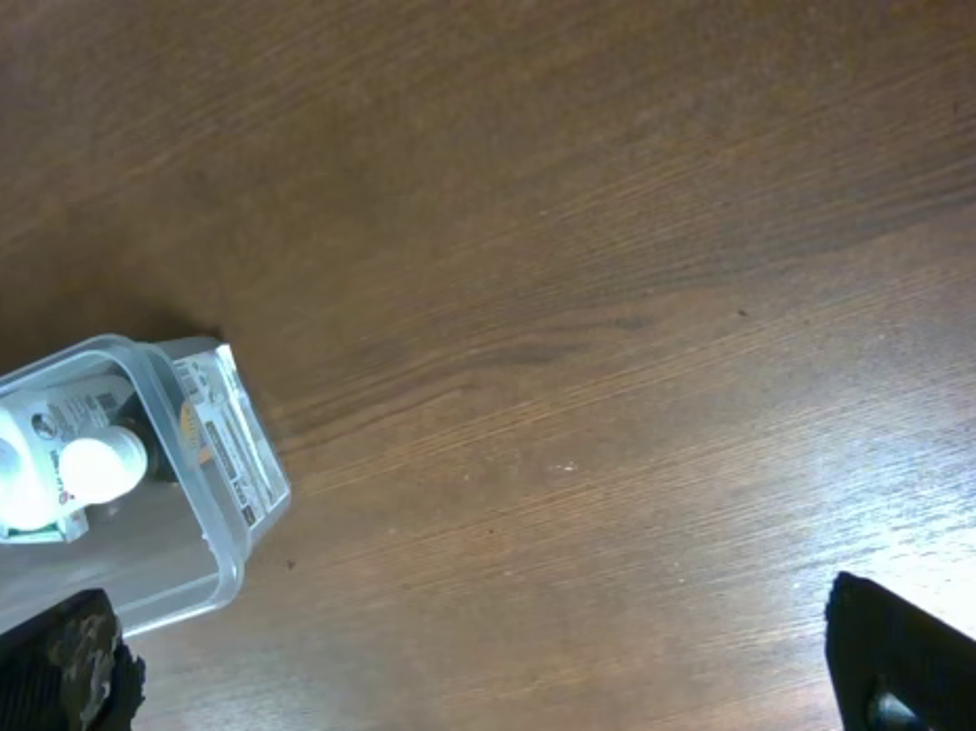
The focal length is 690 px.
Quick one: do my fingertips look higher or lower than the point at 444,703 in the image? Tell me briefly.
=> The fingertips are higher in the image.
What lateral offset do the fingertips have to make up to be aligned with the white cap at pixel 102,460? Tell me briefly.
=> Estimate: 5.7 in to the left.
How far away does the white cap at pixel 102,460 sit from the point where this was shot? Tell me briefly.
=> Maybe 11.2 in.
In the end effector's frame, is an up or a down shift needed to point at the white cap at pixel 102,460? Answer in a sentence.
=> Move down.
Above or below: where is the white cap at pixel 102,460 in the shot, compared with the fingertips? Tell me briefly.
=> The white cap at pixel 102,460 appears above the fingertips in the shot.
